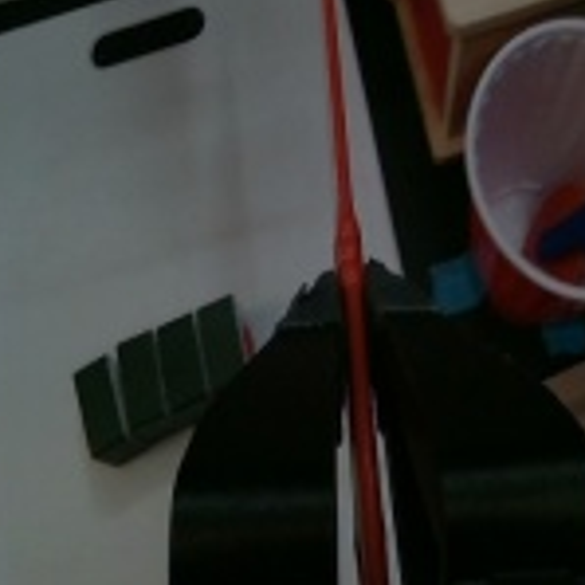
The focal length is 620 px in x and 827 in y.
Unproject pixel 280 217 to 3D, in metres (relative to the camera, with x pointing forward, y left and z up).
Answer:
(0.391, 0.007, 0.036)

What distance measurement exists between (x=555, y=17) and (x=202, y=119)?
230 millimetres

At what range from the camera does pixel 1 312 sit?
401mm

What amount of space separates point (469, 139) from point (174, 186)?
21.3cm

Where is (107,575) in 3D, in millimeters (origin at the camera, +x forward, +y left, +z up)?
(351, 101, -116)

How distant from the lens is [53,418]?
378 millimetres

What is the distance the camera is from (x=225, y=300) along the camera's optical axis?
0.345 meters

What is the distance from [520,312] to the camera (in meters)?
0.322

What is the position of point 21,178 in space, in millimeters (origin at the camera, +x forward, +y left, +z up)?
(425, 185, 59)

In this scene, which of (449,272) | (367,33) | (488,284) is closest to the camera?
(488,284)

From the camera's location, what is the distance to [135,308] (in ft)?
1.277

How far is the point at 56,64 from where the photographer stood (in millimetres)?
446

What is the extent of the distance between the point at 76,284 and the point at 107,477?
95 millimetres

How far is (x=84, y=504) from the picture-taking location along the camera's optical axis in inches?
14.29

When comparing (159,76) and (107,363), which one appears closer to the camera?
(107,363)

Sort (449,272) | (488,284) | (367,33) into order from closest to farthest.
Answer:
(488,284)
(449,272)
(367,33)

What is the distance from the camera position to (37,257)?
16.06 inches

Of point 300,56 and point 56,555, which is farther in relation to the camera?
point 300,56

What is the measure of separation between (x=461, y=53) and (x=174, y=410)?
20.7cm

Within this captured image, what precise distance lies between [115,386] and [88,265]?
3.24 inches

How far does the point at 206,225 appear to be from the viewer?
39.7 centimetres

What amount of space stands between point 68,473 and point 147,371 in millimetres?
71
